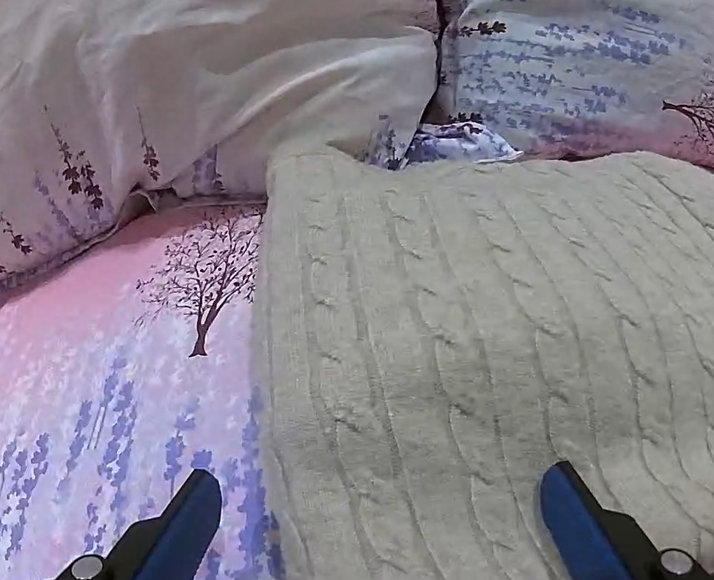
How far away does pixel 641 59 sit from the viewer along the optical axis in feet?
0.787

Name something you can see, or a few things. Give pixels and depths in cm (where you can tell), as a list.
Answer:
- grey cable-knit sweater (530, 372)
- pink floral bed sheet (39, 431): 17.1 cm

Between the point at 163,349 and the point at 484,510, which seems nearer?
the point at 484,510

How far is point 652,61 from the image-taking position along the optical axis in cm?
23.9

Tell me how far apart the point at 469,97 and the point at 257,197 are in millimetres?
158

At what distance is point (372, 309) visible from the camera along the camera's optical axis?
0.415ft

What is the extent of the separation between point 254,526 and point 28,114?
0.805 feet

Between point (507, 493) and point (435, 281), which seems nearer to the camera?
point (507, 493)

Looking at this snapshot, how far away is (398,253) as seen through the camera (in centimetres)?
14.4

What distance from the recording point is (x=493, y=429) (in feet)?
0.332

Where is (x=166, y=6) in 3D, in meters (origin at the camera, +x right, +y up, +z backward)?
(-0.099, 0.151, -0.188)

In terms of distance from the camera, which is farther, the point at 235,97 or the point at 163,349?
the point at 235,97

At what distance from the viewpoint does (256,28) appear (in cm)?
21.2

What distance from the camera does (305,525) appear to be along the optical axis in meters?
0.096

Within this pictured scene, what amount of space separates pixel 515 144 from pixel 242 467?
0.260 m

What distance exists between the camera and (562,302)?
0.406 feet

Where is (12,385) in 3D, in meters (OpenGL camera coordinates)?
(-0.195, -0.045, -0.196)

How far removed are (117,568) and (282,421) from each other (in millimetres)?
57
